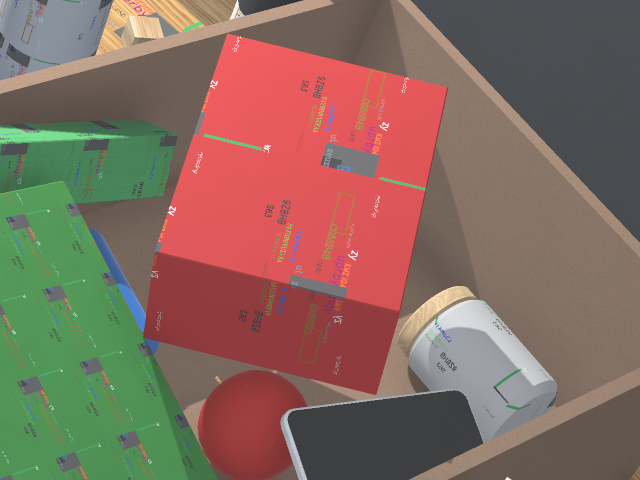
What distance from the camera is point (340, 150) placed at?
1.323 metres

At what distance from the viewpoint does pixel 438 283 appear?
1595mm

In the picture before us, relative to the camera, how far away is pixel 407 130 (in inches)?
52.94

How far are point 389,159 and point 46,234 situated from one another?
233mm

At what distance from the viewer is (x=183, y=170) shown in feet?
4.232

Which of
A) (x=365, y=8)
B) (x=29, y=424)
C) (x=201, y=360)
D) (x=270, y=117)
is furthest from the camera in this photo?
(x=365, y=8)

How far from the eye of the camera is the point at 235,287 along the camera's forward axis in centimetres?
125.2

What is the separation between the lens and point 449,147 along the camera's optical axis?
61.15 inches

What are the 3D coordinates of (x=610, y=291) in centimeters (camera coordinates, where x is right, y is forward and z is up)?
(21.5, 146.6, -3.8)

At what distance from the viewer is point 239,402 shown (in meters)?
1.344

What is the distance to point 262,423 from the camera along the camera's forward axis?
1339 mm

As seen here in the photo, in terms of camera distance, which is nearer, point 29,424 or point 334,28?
point 29,424

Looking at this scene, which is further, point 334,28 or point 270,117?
point 334,28

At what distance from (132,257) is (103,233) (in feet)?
0.099

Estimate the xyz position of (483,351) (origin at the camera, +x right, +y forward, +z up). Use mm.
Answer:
(120, 1454, -82)

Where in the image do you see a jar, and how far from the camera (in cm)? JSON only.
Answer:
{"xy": [476, 361], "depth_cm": 145.2}

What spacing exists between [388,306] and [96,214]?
0.360 metres

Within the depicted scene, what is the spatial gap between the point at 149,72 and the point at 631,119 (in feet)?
1.781
